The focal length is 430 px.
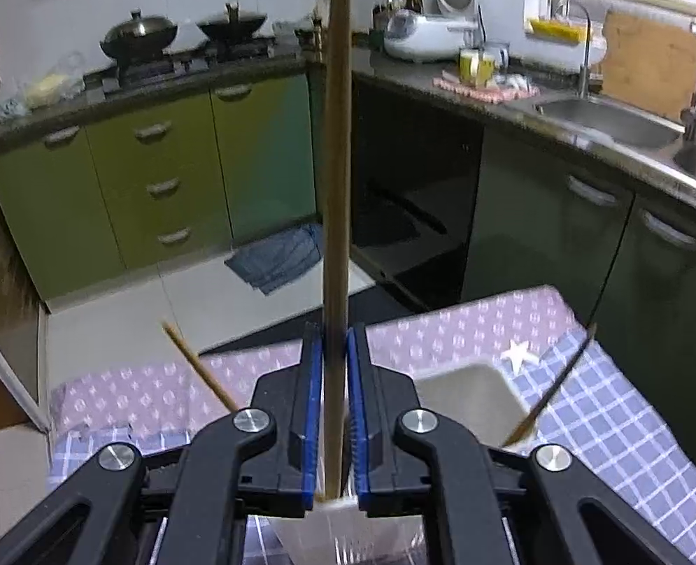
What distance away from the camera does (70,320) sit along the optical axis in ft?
4.862

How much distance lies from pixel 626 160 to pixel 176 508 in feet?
2.821

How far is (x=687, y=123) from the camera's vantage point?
746mm

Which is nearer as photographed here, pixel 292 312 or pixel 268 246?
pixel 292 312

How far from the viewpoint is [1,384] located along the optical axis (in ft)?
3.139

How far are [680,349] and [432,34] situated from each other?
1.186 meters

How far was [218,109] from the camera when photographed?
1423 millimetres

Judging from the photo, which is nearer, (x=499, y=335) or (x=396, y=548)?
(x=396, y=548)

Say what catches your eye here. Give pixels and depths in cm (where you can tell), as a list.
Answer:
- white caddy (466, 387): 24.1 cm
- dark counter (511, 115): 84.3 cm
- long chopstick (336, 222)

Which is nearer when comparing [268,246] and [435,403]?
[435,403]

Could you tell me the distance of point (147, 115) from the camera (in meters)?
1.293

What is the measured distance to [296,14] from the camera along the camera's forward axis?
1.846m

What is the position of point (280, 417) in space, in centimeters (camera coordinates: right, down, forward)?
(-1.4, 2.9, 8.9)

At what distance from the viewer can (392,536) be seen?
9.32 inches

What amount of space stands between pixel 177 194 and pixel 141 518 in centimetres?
163.0

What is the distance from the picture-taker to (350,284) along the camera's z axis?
1694 millimetres

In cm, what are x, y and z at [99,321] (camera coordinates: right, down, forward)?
(-97.0, 17.6, 149.3)

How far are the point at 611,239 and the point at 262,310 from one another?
119.6 cm
